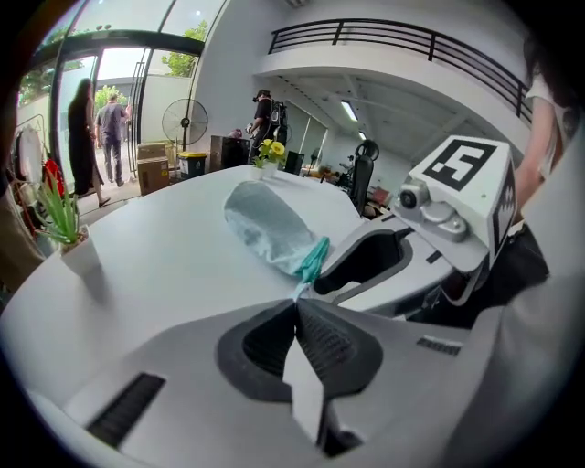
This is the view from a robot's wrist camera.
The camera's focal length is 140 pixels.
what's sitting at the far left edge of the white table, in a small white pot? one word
plant
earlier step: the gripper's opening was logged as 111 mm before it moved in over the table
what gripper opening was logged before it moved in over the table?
111 mm
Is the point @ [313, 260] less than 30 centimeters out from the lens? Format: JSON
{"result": true}
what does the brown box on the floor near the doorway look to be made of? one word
cardboard
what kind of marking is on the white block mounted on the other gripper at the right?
black and white square marker
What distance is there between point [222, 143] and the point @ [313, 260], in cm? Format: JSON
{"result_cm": 258.9}
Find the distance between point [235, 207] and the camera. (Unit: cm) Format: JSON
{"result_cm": 18.8}
